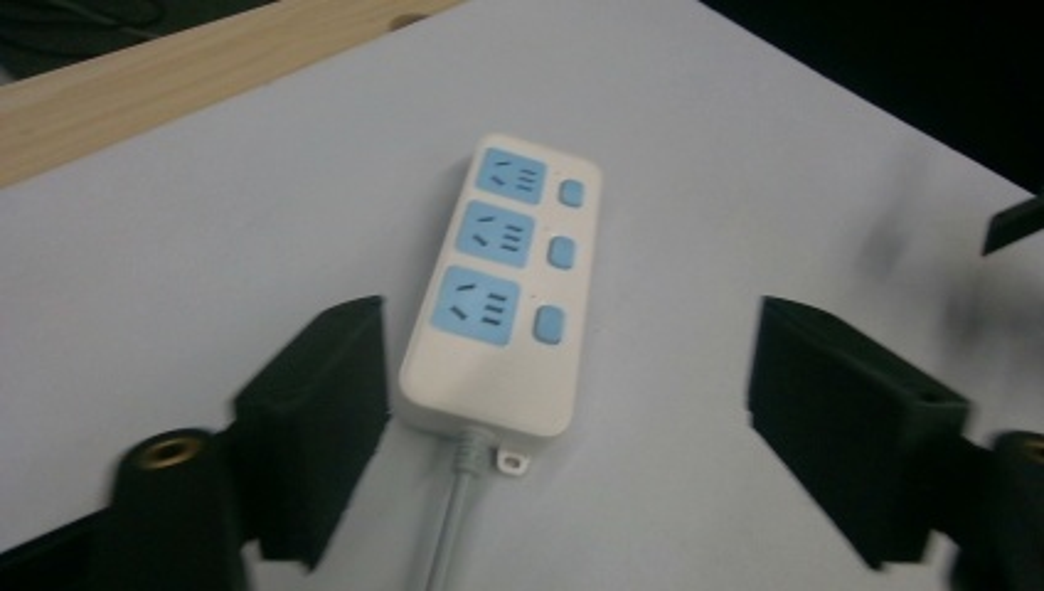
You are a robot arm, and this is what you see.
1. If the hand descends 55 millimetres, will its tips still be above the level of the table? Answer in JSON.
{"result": true}
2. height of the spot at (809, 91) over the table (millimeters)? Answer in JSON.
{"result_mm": 0}
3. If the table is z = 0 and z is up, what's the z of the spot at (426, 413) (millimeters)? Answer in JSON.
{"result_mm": 21}
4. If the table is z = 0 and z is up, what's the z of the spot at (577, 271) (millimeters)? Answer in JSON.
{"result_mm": 29}
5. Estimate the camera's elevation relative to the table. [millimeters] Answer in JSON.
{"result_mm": 226}
